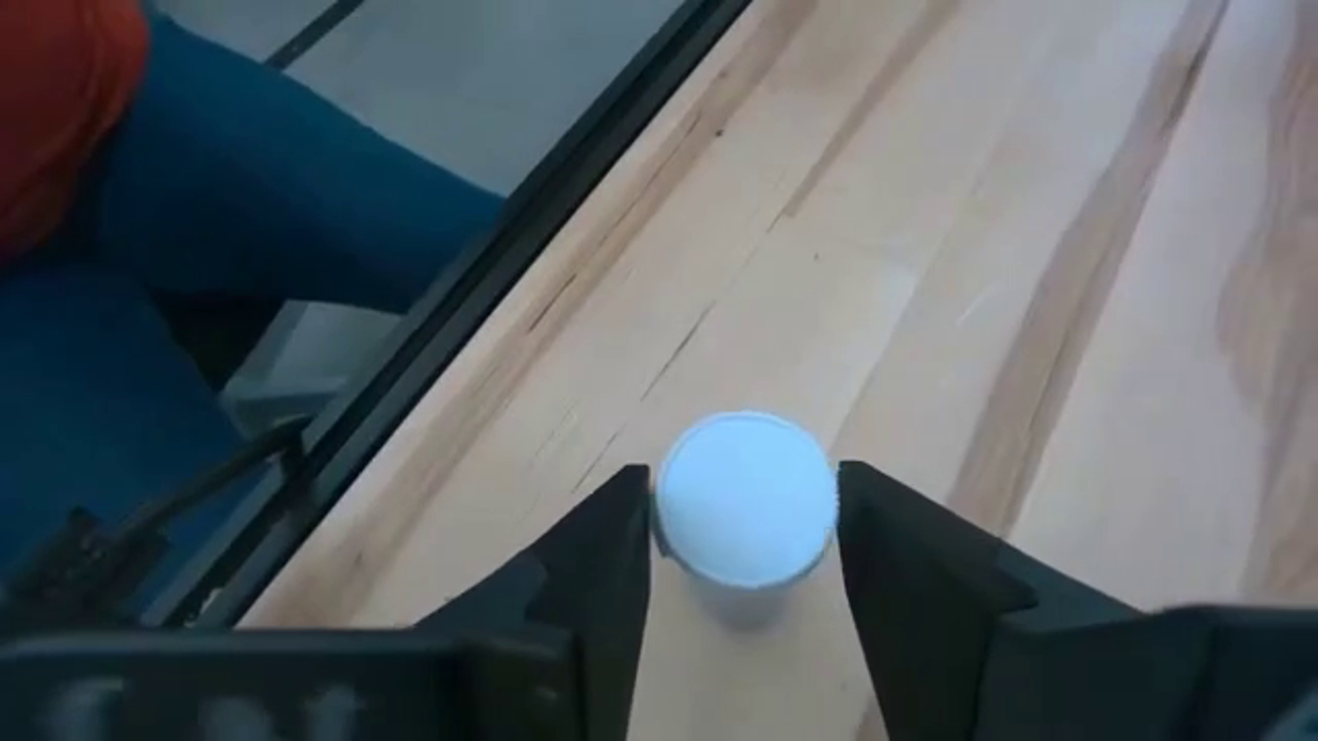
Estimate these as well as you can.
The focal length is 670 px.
What width must the gripper clear to close on the round white cap near <748, 476>?
Approximately 1.0 inches
In this picture, how far from the camera is the round white cap near <748, 476>?
Approximately 3.9 inches
